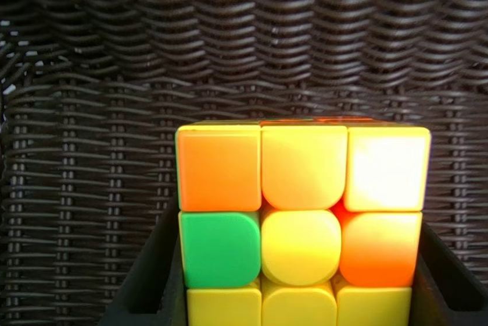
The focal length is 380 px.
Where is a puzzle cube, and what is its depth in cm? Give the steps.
Pixel: (300, 247)
Edges: (261, 247), (340, 247)
Size in the image = 340 - 261 = 79 px
True size ≈ 2.0 cm
Distance from the camera = focal length * true size / size in the image = 380 * 2.0 / 79 = 9.6 cm
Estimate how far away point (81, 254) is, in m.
0.158
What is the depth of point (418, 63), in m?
0.151
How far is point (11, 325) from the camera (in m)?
0.155
